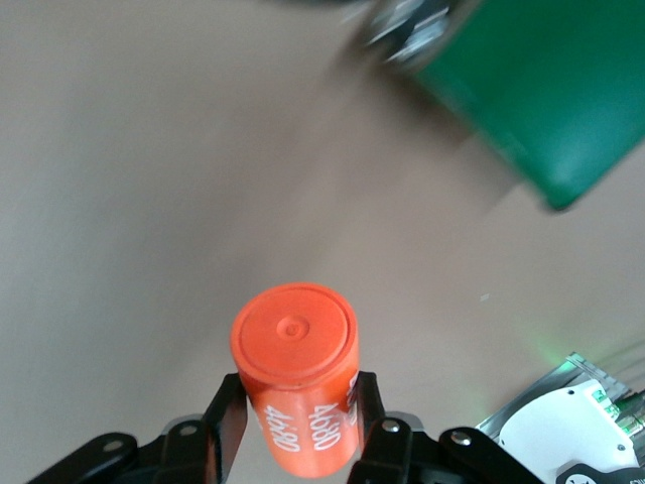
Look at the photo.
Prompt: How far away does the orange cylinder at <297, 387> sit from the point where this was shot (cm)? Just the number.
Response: 13.0

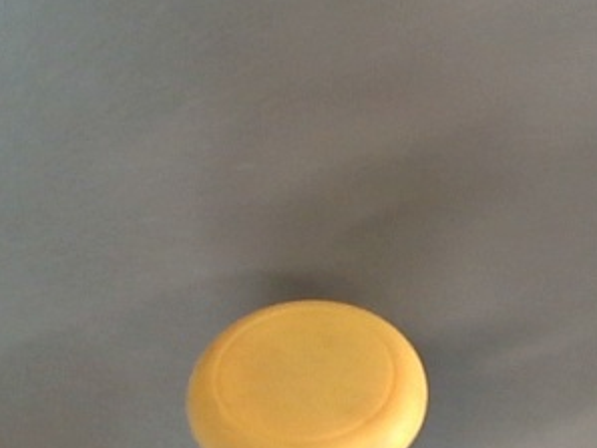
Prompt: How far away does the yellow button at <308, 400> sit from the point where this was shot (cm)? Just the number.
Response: 11.8

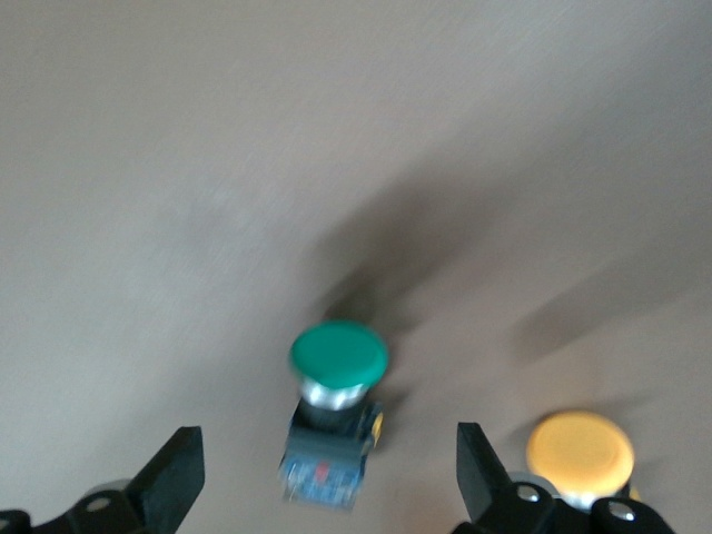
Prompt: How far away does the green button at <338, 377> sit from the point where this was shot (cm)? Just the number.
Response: 16.3

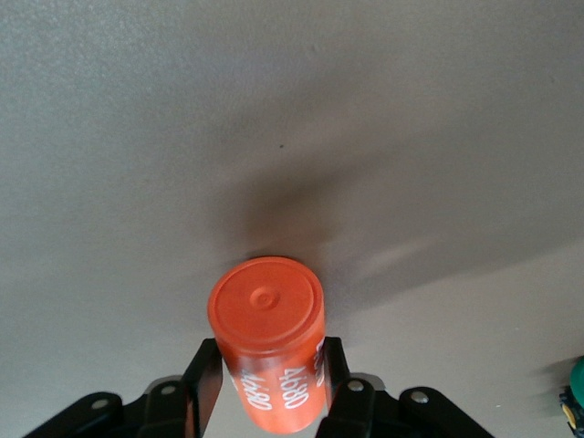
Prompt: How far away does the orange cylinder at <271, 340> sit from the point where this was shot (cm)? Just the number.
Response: 12.5

